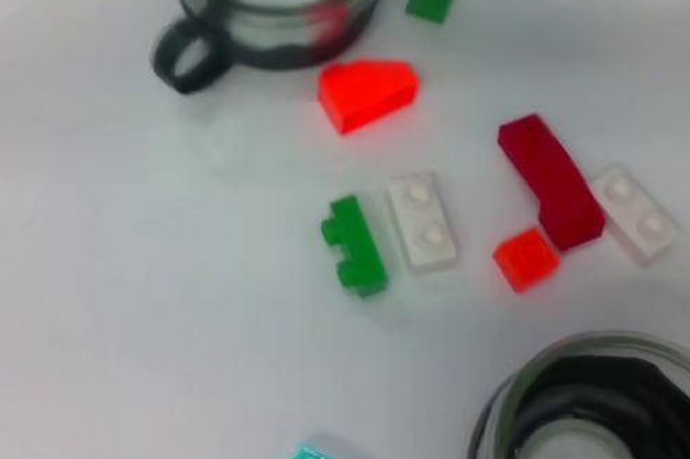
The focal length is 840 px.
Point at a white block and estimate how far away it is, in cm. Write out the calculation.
Location: (643, 228)
Endpoints: (596, 178), (664, 249)
Span in the image = √((664 − 596)² + (249 − 178)²) = 98 px
True span ≈ 3.2 cm
Distance from the camera = focal length × true span / span in the image = 840 × 3.2 / 98 = 27.4 cm
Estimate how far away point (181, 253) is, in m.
0.287
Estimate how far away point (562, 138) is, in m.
0.311
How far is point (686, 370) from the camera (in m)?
0.241
